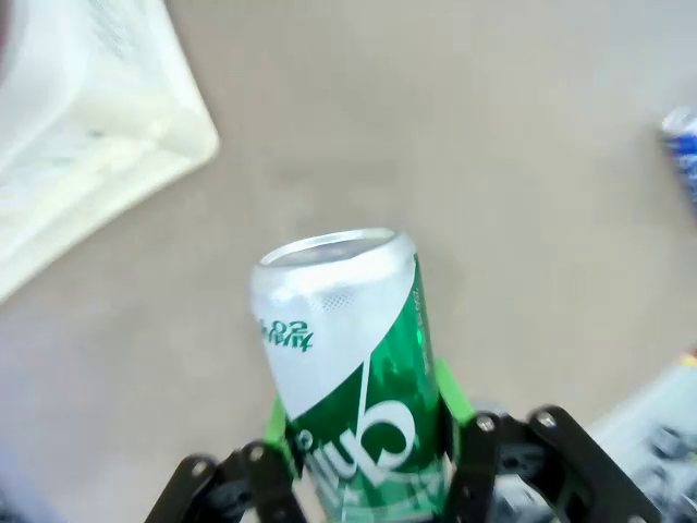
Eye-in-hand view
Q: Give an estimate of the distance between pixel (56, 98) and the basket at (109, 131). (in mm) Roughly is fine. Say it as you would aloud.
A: forty-four millimetres
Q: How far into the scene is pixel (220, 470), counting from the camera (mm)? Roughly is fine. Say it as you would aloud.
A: ninety-four millimetres
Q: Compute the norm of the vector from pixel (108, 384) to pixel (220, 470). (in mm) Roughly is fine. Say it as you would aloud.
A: two hundred fifty-three millimetres
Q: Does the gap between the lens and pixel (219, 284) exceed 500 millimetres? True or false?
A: false
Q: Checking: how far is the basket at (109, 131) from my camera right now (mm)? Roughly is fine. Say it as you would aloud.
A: one hundred twenty-eight millimetres
